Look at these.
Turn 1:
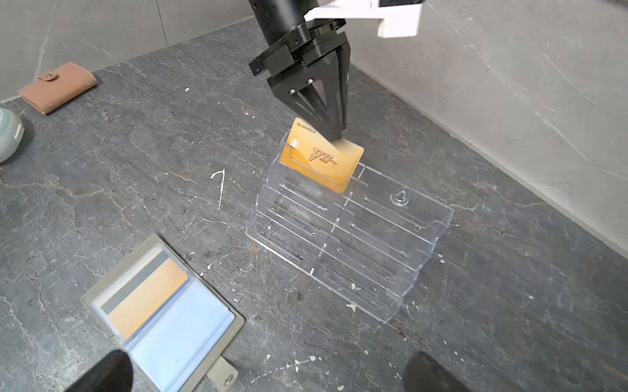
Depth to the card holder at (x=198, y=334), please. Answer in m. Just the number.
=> 0.287
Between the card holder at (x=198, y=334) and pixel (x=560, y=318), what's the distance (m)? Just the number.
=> 0.431
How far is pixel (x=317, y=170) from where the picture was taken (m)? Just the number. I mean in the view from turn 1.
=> 0.352
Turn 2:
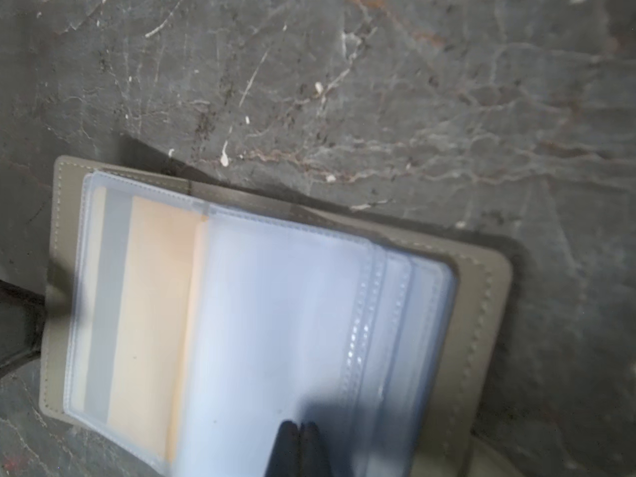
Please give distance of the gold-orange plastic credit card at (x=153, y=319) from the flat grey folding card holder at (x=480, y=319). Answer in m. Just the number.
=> 0.103
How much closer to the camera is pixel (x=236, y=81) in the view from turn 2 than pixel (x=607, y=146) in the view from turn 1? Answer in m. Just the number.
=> 0.319
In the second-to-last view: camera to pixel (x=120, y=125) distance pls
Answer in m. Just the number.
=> 0.435
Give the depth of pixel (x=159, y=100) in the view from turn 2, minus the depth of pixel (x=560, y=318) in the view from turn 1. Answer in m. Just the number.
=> -0.256
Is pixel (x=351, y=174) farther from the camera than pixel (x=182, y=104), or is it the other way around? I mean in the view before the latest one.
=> pixel (x=182, y=104)
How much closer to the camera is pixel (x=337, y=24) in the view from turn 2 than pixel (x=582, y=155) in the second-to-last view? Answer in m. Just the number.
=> 0.357
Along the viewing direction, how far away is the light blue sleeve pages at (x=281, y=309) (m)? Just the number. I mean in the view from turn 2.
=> 0.093
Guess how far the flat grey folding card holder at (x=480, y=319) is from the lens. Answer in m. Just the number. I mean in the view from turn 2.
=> 0.080
